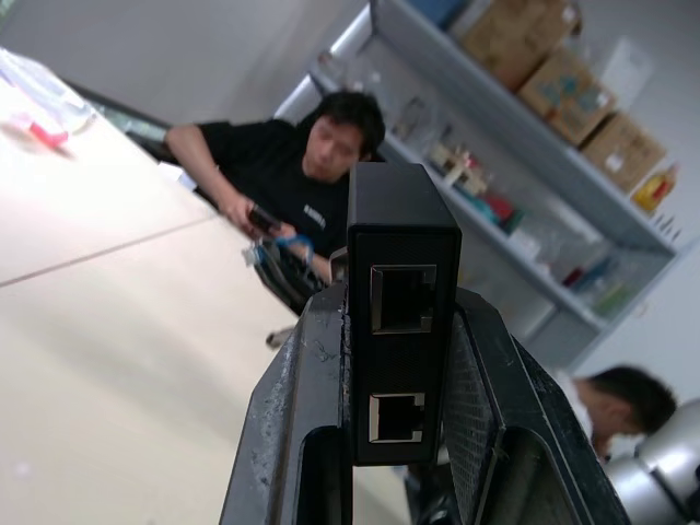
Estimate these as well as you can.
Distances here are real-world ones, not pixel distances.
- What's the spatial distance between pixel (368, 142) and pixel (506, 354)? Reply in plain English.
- It comes to 111.4 centimeters.
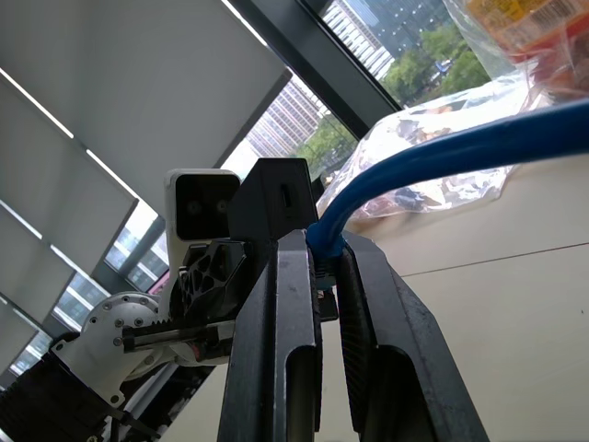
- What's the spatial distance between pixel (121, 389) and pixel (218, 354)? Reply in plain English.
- It comes to 9.7 centimeters.
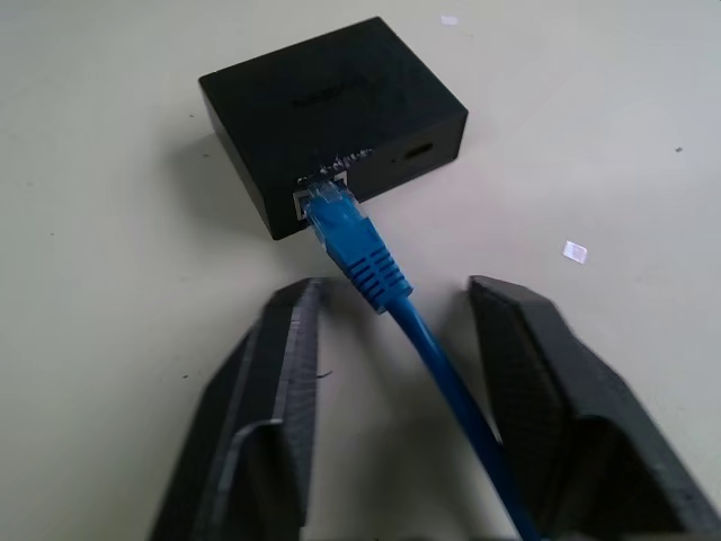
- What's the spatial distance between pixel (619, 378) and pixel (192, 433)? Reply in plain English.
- It comes to 6.2 centimeters.
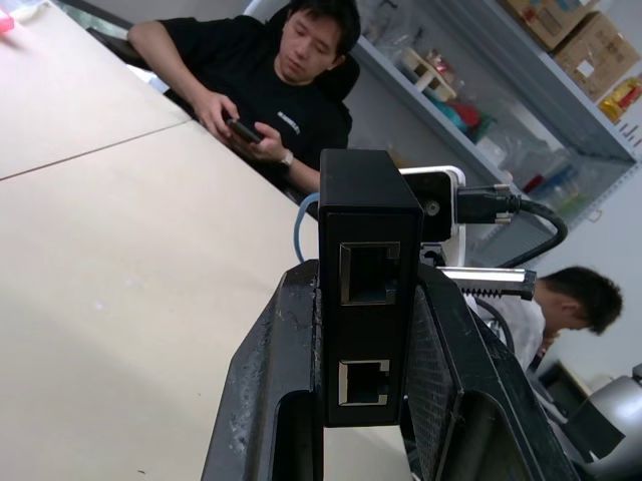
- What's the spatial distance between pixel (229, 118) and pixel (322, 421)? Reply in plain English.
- It comes to 84.4 centimeters.
